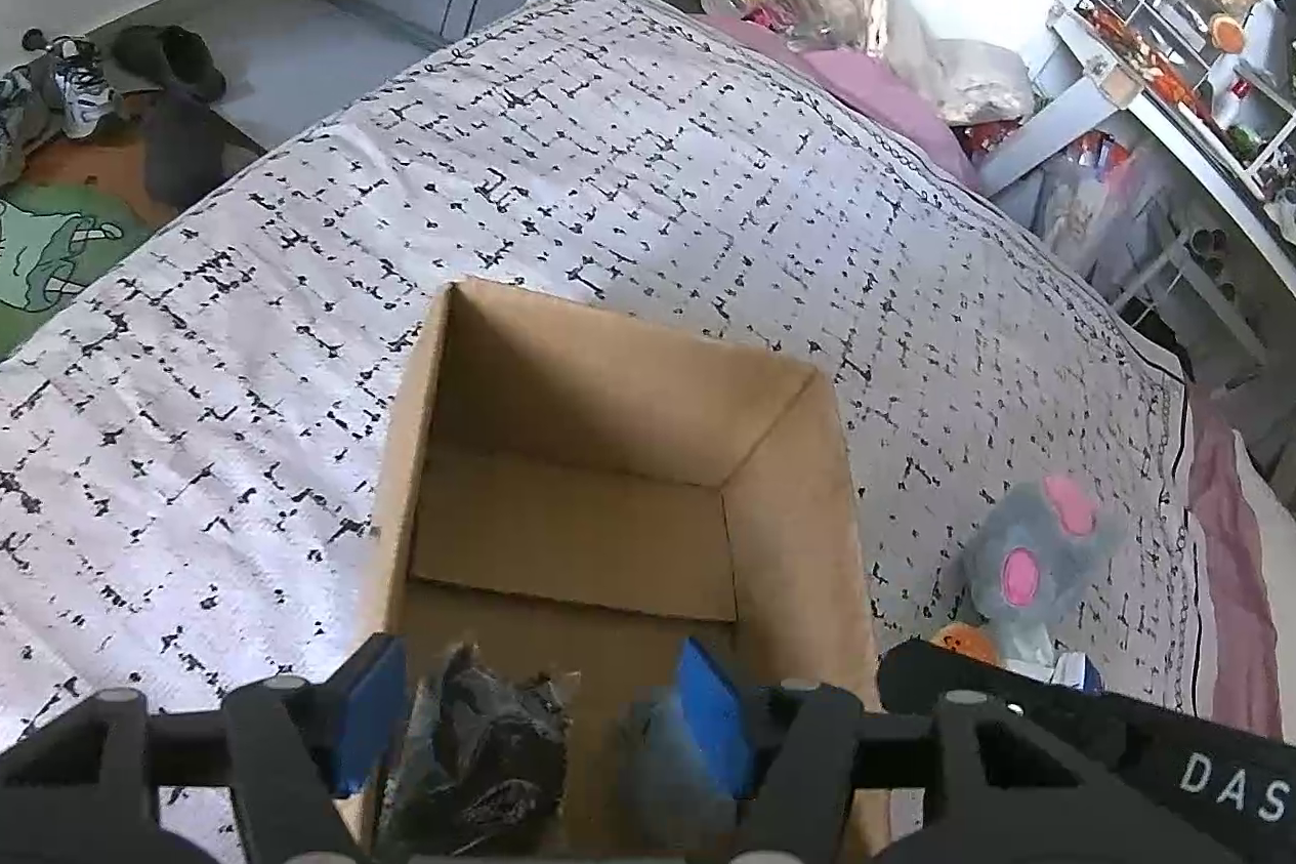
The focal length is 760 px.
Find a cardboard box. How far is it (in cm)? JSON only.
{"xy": [600, 489], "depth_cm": 33.1}
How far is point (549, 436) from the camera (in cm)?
31.8
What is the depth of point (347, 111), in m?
0.43
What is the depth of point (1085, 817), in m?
0.06
